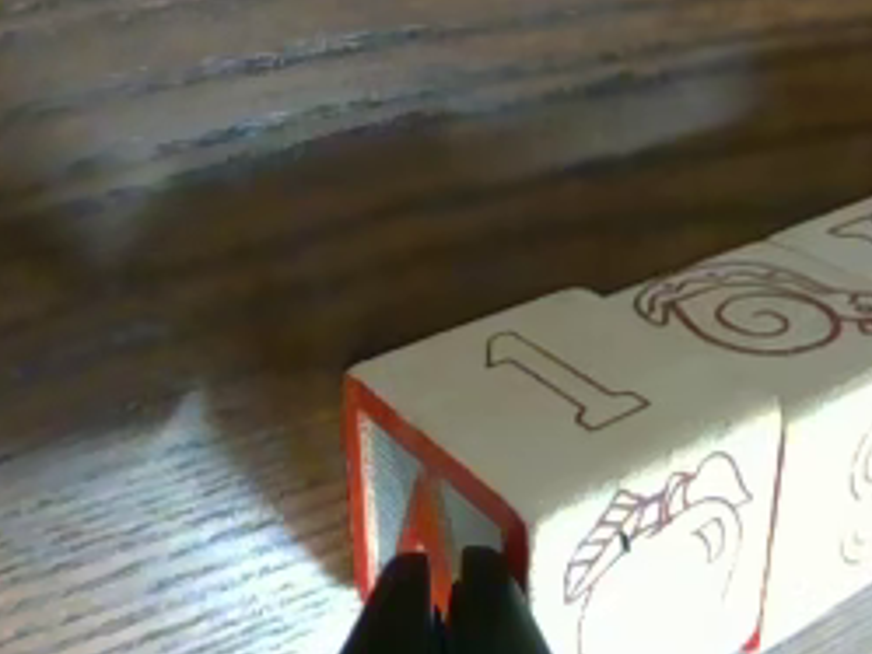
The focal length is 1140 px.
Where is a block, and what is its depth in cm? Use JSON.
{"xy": [558, 431], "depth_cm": 10.0}
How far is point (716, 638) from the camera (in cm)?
10.6
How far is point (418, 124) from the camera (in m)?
0.108
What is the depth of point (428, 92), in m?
0.107
